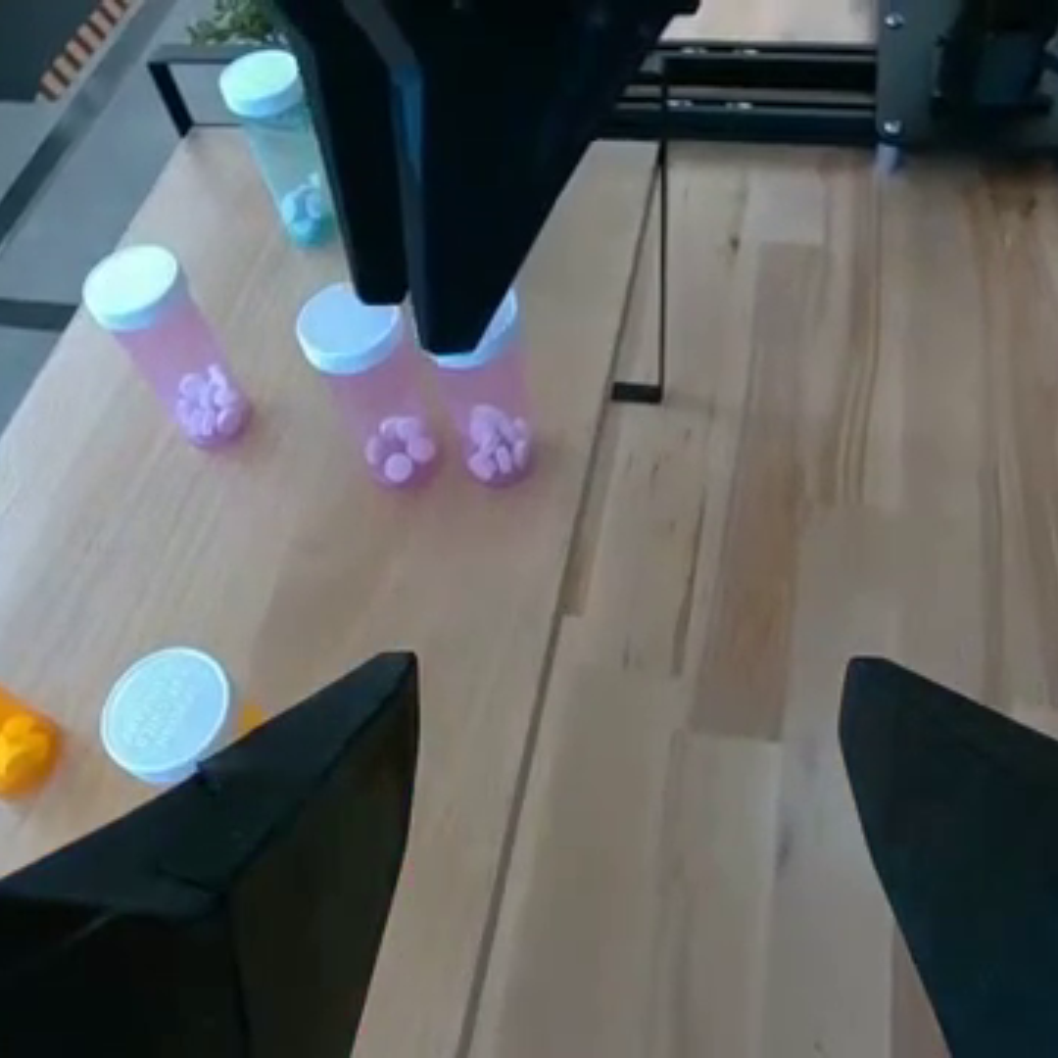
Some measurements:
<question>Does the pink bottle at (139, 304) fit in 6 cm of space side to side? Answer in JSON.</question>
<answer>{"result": true}</answer>
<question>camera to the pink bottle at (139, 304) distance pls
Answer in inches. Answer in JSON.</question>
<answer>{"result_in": 10.1}</answer>
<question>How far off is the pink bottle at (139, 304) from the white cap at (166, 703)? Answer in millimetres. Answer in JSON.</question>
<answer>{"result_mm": 123}</answer>
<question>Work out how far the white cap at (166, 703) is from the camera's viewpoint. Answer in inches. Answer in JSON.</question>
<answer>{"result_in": 7.4}</answer>
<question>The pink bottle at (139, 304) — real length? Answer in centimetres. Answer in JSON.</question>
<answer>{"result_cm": 6.4}</answer>
